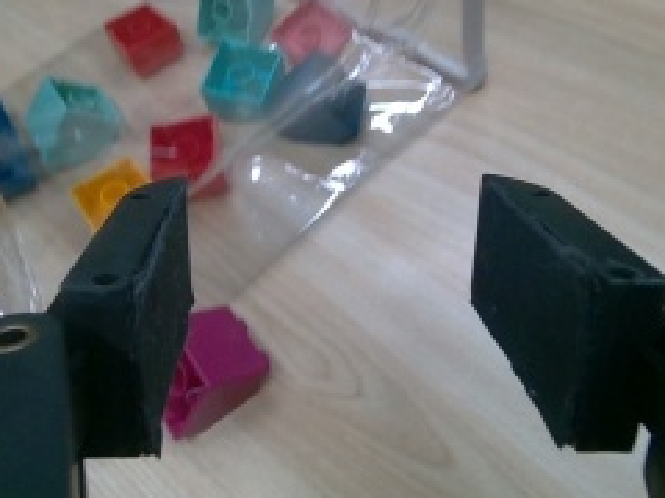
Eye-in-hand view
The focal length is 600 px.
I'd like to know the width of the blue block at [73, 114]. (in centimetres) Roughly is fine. About 4 centimetres.
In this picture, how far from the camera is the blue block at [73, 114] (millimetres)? About 290 millimetres.
